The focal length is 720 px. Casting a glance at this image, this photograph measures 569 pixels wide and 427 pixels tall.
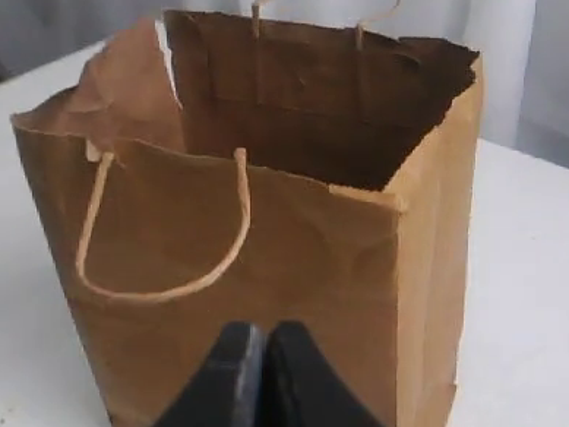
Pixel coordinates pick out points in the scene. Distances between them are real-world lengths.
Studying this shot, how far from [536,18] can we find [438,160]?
57.3 centimetres

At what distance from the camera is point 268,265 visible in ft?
1.087

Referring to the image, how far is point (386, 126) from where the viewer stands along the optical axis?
0.429m

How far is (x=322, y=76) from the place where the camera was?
0.431m

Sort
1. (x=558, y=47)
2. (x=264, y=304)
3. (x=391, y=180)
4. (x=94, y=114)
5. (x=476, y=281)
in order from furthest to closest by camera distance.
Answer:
1. (x=558, y=47)
2. (x=476, y=281)
3. (x=94, y=114)
4. (x=264, y=304)
5. (x=391, y=180)

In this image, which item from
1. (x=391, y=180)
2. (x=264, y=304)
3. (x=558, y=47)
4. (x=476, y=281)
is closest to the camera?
(x=391, y=180)

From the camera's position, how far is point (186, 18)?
1.477 ft

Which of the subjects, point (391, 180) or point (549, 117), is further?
point (549, 117)

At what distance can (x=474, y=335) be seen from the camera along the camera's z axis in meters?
0.578

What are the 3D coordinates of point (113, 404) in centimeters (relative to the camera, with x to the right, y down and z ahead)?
(-11.4, 12.7, 47.7)

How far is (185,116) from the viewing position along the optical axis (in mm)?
496

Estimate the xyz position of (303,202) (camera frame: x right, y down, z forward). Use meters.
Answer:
(0.008, -0.005, 0.300)

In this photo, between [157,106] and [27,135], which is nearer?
[27,135]

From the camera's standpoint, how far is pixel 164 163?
325 mm

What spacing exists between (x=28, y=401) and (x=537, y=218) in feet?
1.559

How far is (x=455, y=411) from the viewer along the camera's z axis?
52.3 cm

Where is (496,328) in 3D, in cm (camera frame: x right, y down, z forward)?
(16.8, 9.1, 58.3)

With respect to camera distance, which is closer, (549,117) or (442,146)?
(442,146)

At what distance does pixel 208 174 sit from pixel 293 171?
0.170m

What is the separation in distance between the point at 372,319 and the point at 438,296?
8.3cm

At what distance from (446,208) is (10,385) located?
395 mm

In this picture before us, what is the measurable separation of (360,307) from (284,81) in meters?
0.178

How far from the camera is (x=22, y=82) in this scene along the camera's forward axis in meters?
1.027
